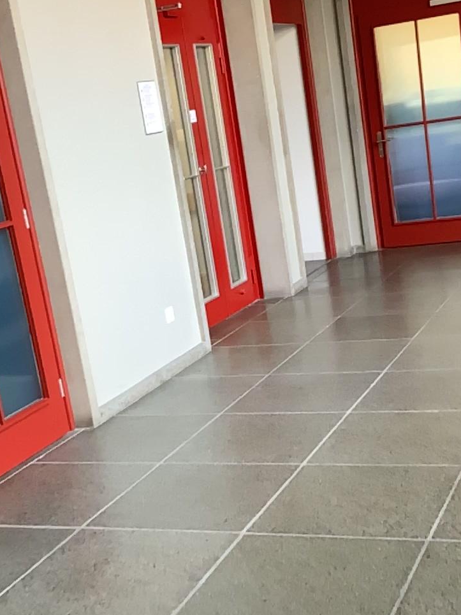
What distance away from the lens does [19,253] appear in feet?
16.5

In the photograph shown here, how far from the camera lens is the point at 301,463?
4290 millimetres

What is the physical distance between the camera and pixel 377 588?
3.13 m

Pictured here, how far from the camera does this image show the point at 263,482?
4.15 m

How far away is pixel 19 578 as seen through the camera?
3585 millimetres

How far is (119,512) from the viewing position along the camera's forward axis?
4.06 m
